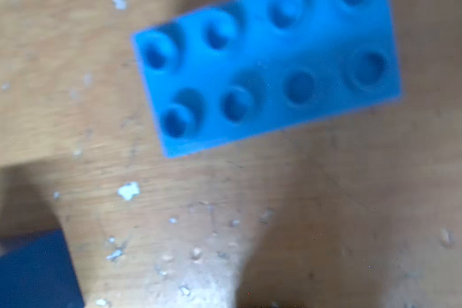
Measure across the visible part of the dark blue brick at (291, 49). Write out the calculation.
True span ≈ 6.2 cm
Opposite edges: (145, 88), (391, 24)
Apparent span = √((391 − 145)² + (88 − 24)²) = 254 px
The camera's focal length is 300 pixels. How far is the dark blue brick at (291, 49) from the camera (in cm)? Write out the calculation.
Distance = focal length × true span / apparent span = 300 × 6.2 / 254 = 7.3 cm
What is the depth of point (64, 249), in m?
0.112
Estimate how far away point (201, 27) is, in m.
0.074
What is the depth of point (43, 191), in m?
0.110
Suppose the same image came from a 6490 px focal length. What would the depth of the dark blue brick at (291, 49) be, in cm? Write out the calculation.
Distance = focal length × true span / apparent span = 6490 × 6.2 / 254 = 158.4 cm
